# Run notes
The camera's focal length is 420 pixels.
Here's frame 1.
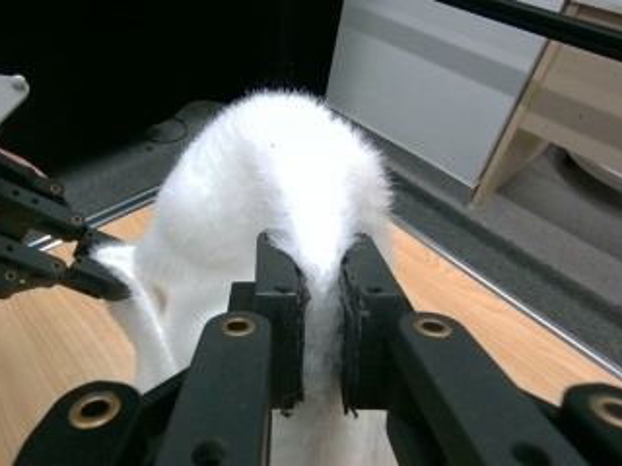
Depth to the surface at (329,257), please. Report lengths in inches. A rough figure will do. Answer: around 4 inches
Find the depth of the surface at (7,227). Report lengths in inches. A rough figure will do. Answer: around 9 inches
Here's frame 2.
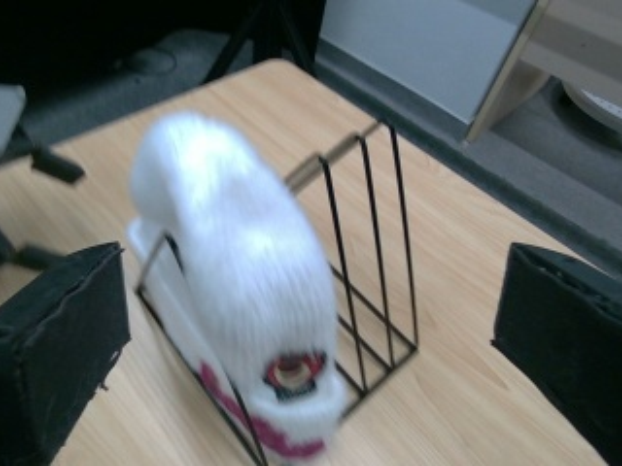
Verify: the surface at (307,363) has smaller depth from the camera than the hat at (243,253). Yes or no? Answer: no
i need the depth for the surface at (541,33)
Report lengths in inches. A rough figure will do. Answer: around 48 inches
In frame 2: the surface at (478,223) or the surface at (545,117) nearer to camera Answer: the surface at (478,223)
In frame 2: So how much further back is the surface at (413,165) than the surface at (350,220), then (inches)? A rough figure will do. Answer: around 3 inches
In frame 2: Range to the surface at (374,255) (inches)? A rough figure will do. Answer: around 17 inches
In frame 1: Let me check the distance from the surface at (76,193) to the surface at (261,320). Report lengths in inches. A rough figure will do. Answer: around 59 inches
